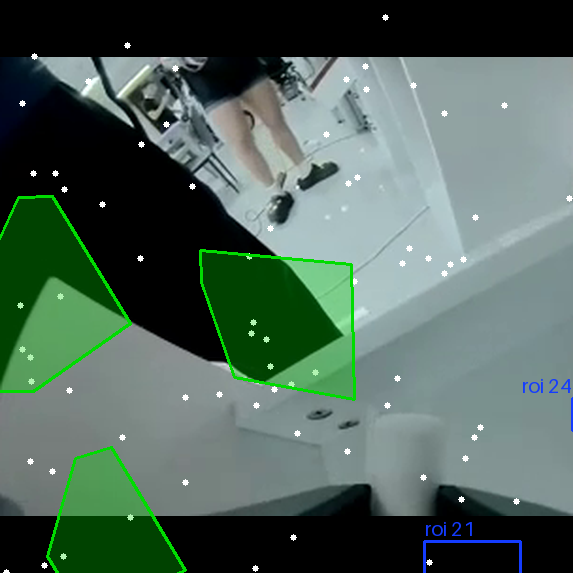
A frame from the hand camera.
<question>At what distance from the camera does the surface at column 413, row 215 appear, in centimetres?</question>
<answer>110.7</answer>
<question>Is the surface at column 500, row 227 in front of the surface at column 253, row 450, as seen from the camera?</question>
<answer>no</answer>
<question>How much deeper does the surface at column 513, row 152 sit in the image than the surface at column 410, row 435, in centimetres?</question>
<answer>49.8</answer>
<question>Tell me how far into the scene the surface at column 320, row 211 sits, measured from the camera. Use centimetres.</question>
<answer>159.9</answer>
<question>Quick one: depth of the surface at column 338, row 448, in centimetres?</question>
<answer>18.7</answer>
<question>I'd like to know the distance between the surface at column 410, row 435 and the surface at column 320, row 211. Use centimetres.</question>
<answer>159.4</answer>
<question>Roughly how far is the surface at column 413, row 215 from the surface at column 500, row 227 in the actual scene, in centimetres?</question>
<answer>40.8</answer>
